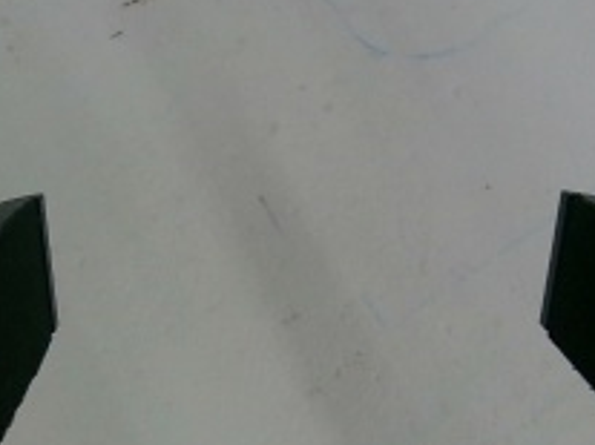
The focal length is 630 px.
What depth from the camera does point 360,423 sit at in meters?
0.235

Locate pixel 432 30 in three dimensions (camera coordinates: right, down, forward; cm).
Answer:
(5.1, -7.4, 24.3)

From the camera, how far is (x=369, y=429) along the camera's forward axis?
235 mm

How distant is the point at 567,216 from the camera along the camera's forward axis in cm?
10.6

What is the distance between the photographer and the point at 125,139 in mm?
230

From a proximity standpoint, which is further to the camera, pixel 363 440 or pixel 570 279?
pixel 363 440

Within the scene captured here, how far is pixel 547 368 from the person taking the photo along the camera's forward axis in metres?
0.243

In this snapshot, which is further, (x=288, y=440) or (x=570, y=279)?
(x=288, y=440)

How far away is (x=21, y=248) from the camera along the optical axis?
0.090m

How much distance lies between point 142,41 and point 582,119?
0.170 m

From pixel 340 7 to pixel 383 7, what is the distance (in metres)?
0.017

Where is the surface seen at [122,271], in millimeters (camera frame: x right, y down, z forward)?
(-65, 18, 228)

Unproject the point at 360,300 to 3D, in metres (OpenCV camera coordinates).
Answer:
(0.023, 0.028, 0.237)

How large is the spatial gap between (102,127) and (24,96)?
33mm

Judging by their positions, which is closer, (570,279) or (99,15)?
(570,279)

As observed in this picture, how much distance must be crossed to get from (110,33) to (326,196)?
104 mm

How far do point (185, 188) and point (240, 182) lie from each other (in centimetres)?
2.1

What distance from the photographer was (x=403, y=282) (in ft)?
0.782

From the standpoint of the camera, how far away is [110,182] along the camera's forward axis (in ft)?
0.751

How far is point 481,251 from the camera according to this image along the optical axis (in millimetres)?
242

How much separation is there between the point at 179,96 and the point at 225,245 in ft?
0.195
